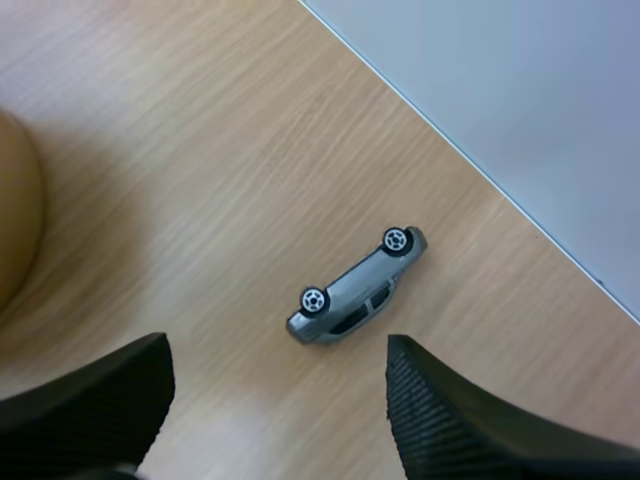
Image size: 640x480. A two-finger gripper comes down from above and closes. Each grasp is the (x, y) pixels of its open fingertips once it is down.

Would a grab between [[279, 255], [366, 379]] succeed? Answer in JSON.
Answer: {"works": true}

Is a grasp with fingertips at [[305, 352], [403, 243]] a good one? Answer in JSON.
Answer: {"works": false, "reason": "finger_hits_object"}

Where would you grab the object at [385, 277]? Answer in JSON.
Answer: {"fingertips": [[332, 249], [395, 333]]}

